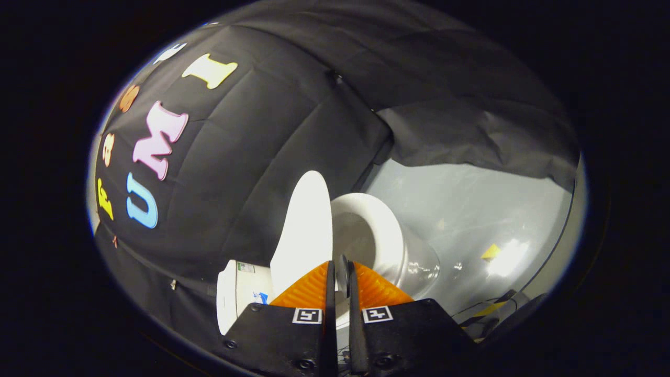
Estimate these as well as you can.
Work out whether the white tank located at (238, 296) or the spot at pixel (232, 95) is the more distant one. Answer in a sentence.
The spot at pixel (232, 95) is deeper.
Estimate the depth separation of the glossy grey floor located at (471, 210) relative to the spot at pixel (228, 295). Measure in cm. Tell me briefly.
Roughly 16.4 centimeters.
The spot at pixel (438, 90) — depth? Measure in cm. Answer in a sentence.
It's roughly 42.0 centimeters from the lens.
